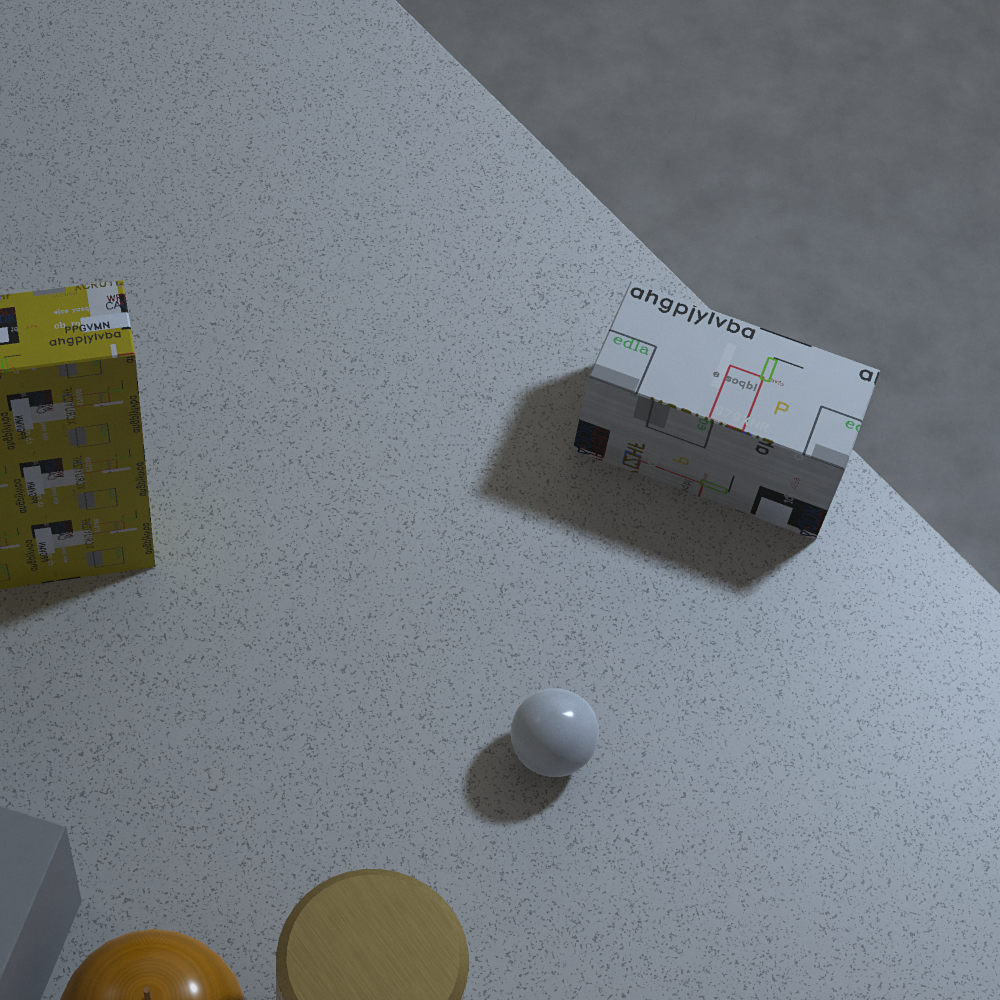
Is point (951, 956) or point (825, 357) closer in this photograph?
point (951, 956)

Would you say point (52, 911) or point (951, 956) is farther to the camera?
point (951, 956)

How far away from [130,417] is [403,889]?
0.23 m

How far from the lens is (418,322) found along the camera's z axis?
1.14 meters

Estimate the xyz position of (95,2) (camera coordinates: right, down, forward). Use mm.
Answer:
(-223, -274, 1230)

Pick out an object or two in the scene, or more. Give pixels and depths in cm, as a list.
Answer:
- box [723, 409]: 104.6 cm

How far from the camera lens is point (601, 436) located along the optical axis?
1.09 meters

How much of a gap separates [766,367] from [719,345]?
25mm

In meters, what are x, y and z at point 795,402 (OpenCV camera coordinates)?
(0.139, -0.046, 1.052)

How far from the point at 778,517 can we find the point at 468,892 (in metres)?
0.24

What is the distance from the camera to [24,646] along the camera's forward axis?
102.6 cm

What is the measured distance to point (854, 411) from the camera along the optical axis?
1.05m

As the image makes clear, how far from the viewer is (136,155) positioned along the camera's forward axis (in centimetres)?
117.8

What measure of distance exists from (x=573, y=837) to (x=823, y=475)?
0.677 ft

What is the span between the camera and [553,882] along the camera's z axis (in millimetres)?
989

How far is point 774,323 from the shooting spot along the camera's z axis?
2.30 m

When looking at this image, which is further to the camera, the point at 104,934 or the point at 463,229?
the point at 463,229

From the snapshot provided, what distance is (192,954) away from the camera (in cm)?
89.4
